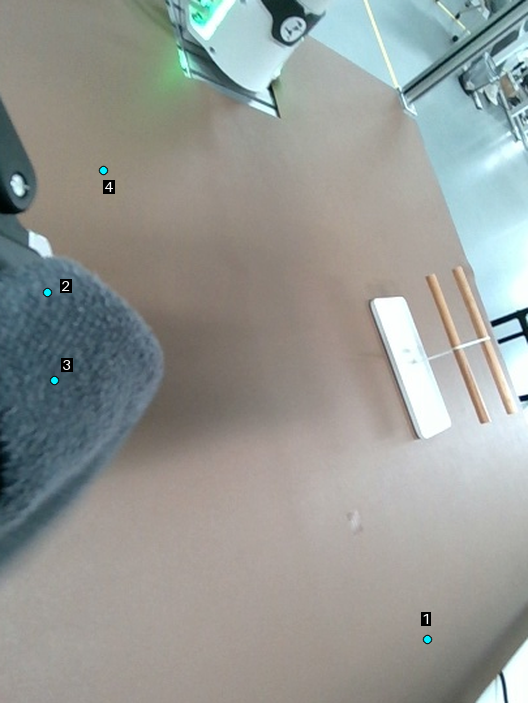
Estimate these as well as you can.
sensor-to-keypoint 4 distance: 0.544 m.
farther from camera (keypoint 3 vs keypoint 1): Keypoint 1.
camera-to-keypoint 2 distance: 0.104 m.
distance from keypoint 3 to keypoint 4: 0.504 m.
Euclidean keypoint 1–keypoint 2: 0.727 m.
